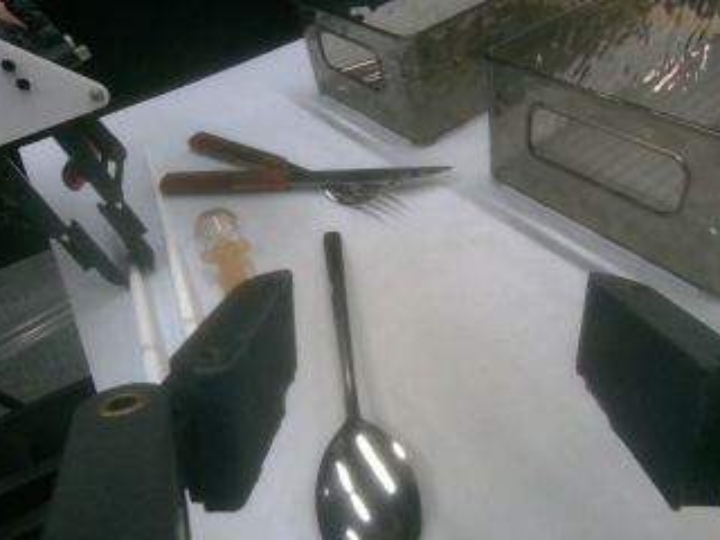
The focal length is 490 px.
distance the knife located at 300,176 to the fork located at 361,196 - 47 mm
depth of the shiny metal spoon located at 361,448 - 182 mm
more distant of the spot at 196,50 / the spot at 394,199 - the spot at 196,50
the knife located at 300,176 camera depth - 328 mm
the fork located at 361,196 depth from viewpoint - 310 mm
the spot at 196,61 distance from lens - 1147 mm
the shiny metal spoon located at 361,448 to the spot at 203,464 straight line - 119 mm
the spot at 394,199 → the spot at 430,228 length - 37 mm
